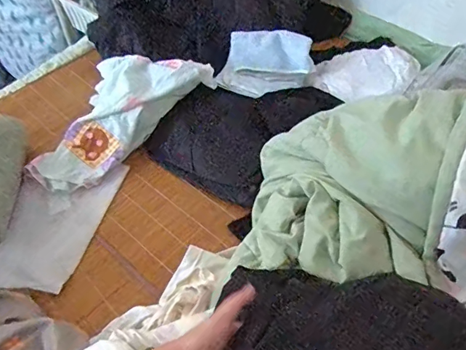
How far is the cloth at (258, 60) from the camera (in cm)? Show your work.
Opposite edges: (222, 69), (313, 68)
Actual size ~ 20.0 cm
Size in the image = sqrt((313 - 222)**2 + (69 - 68)**2) = 91 px
Focal length ~ 440 px
Depth = focal length * actual size / size in the image = 440 * 20.0 / 91 = 96.7 cm
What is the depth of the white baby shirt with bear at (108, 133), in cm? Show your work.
Opposite edges: (50, 201), (212, 68)
Actual size ~ 43.4 cm
Size in the image = sqrt((212 - 50)**2 + (201 - 68)**2) = 210 px
Depth = focal length * actual size / size in the image = 440 * 43.4 / 210 = 90.9 cm
